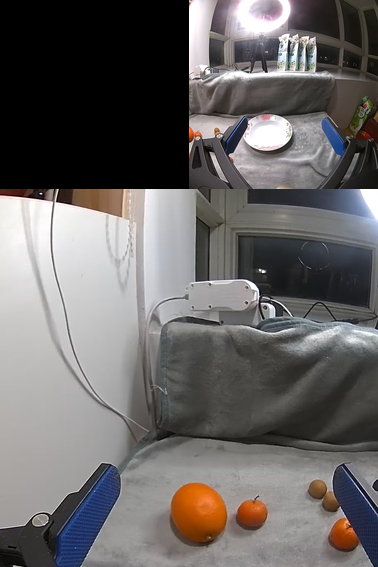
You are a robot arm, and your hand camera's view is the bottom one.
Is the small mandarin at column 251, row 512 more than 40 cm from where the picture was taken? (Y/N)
N
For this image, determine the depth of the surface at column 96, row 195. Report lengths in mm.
360
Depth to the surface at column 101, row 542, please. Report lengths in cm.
25.2
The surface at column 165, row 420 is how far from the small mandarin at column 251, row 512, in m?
0.209
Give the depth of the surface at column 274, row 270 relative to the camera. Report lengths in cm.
104.3
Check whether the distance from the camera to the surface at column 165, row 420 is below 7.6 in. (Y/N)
N
